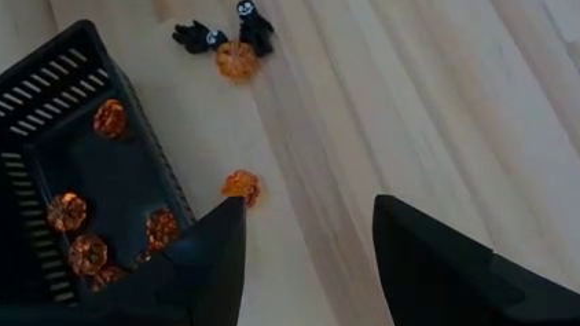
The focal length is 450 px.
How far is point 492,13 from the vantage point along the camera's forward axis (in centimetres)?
24.8

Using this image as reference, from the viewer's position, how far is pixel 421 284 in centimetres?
8.2

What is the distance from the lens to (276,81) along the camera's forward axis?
265 mm

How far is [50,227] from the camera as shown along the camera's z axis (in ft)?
0.886

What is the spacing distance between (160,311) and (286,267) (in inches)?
7.76

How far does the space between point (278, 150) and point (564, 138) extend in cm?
14.9

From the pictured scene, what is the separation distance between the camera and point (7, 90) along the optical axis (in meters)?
0.243

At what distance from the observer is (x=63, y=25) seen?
0.978 feet

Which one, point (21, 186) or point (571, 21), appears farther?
point (21, 186)

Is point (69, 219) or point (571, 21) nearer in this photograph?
point (571, 21)

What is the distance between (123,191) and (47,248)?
2.17 inches

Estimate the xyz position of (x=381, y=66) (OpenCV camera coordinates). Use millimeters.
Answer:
(52, -55, 255)

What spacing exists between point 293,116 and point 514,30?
0.423 feet

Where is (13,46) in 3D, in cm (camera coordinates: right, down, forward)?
(-19.9, -8.4, 30.3)

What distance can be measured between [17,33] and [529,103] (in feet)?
1.096

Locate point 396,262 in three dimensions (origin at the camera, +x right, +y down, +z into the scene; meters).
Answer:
(0.021, 0.020, 0.092)

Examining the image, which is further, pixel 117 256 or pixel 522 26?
pixel 117 256

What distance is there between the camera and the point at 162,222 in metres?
0.257

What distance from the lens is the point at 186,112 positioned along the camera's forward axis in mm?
272

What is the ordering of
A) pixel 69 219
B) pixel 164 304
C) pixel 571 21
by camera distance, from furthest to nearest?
pixel 69 219 > pixel 571 21 > pixel 164 304

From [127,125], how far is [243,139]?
7.7 cm

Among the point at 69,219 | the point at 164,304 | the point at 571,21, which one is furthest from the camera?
the point at 69,219

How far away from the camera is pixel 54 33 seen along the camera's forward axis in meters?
0.298
